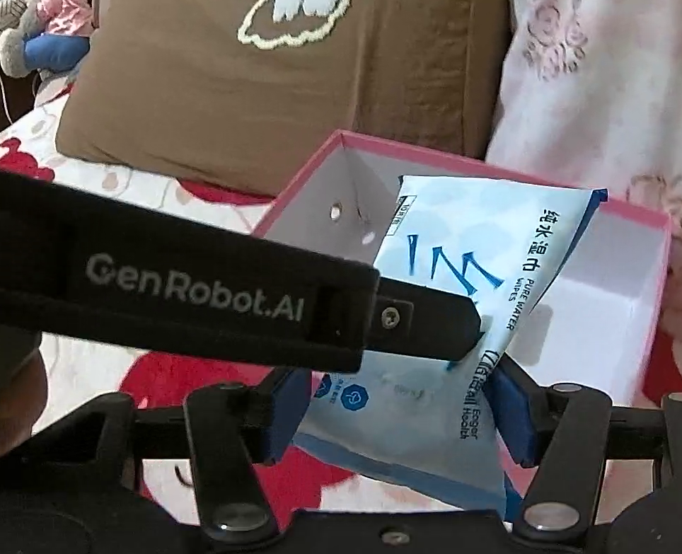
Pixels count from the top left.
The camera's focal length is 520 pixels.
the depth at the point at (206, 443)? 0.079 metres
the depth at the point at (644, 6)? 0.267 metres
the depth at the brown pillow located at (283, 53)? 0.476 metres
